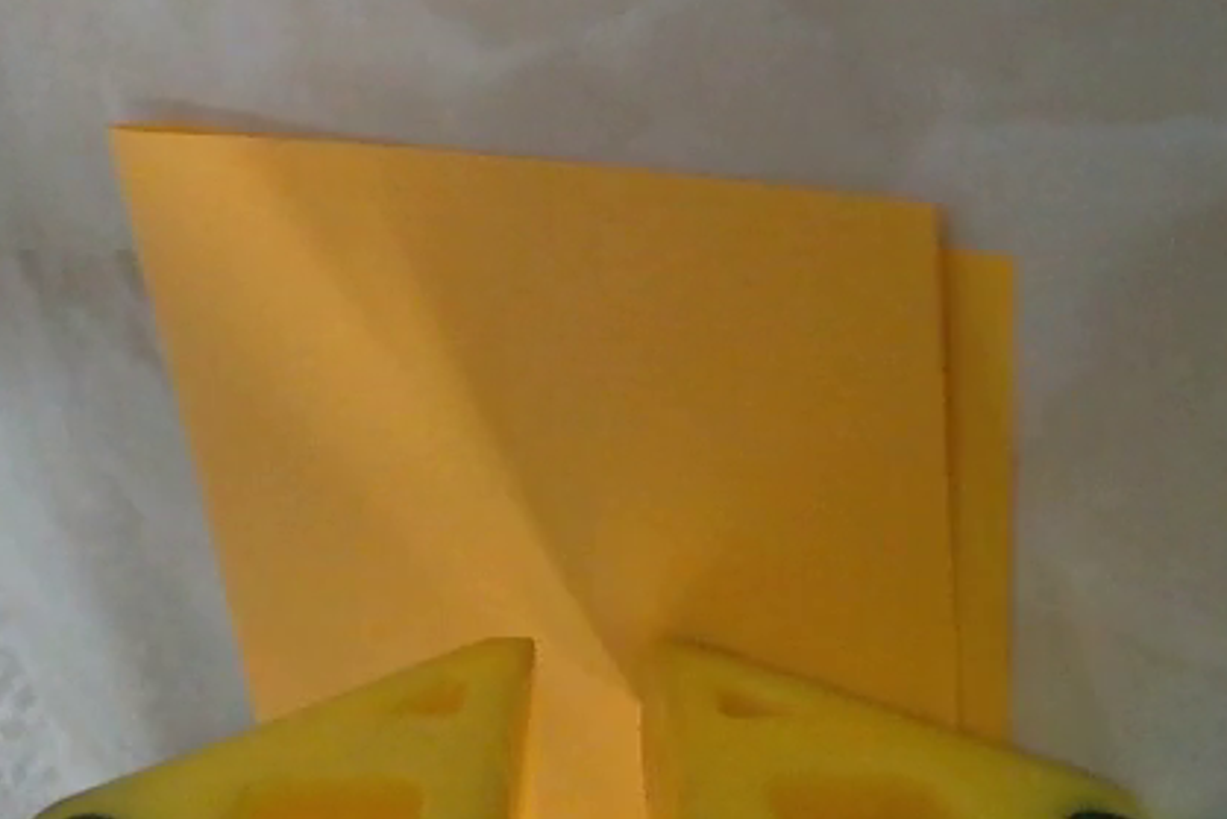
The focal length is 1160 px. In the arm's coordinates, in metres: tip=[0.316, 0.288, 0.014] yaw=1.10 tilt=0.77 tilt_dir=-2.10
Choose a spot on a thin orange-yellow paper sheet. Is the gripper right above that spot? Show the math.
Thin orange-yellow paper sheet: at (597, 412)
Going straight down, the gripper lands at: (634, 679)
Error right in the image ~ -0.004 m
Error up in the image ~ 0.025 m
Image right, in the arm's axes = (cos(yaw), sin(yaw)) = (cos(1.10), sin(1.10)) = (0.454, 0.891)
Image up, in the arm's axes = (-sin(yaw), cos(yaw)) = (-0.891, 0.454)
Move = error right * image right + error up * image up = -0.004 * (0.454, 0.891) + 0.025 * (-0.891, 0.454) = (-0.024, 0.008) m
New position = tip + move = (0.316, 0.288) + (-0.024, 0.008) = (0.292, 0.296) m
Length of the move = sqrt((-0.024)**2 + 0.008**2) = 0.025 m
Lined up (within 0.02 m)? 0.025 >= 0.02, so no
